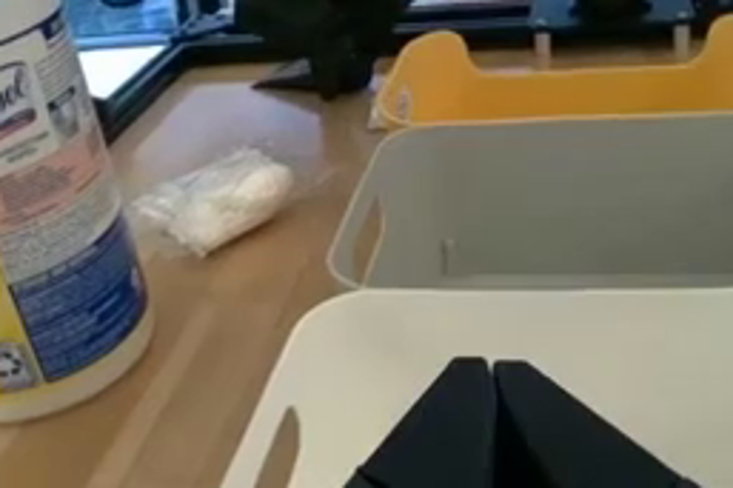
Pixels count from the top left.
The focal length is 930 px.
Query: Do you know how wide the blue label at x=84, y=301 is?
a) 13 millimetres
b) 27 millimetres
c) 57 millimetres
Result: c)
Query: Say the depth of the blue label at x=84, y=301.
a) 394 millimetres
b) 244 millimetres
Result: a)
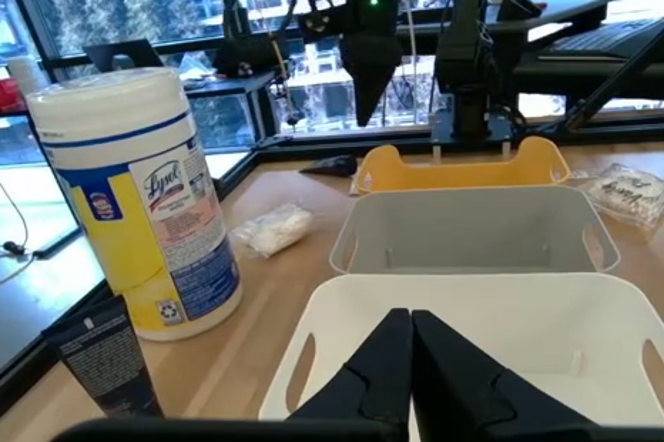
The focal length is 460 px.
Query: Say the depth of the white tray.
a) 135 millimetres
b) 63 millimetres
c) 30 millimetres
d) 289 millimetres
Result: d)
